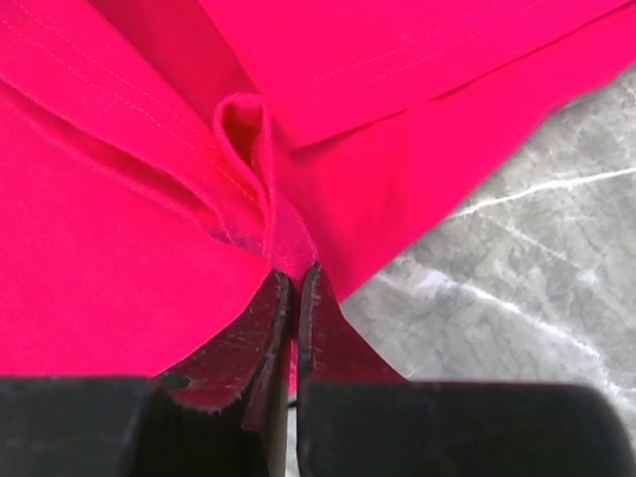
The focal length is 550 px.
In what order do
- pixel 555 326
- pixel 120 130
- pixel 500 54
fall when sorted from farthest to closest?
pixel 555 326, pixel 500 54, pixel 120 130

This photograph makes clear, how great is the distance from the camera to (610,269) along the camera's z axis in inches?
9.02

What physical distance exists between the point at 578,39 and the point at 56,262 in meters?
0.219

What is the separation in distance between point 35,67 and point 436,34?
0.142 metres

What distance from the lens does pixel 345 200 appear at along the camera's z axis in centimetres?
21.3

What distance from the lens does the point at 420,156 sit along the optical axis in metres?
0.209

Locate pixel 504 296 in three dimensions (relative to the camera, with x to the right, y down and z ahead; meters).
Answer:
(0.079, 0.025, 0.233)

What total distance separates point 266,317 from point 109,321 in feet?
0.455

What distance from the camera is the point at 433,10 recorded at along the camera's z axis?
0.652 ft

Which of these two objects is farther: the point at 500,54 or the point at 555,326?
the point at 555,326

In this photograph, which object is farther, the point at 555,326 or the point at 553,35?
the point at 555,326

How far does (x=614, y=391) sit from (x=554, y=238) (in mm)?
75

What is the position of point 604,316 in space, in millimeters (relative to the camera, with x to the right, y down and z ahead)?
(122, 33, 234)

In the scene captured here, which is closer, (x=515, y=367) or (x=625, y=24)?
(x=625, y=24)

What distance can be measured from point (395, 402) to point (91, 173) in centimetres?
20.0

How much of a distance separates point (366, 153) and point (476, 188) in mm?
50

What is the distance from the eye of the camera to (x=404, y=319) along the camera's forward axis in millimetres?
237

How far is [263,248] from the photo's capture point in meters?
0.169

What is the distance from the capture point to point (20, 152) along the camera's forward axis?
8.16 inches

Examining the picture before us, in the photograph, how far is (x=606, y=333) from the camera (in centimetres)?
23.5

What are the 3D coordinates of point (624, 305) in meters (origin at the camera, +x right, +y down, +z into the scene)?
(0.130, 0.028, 0.232)

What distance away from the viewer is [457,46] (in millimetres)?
200

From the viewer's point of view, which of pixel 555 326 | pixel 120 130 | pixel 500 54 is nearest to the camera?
pixel 120 130
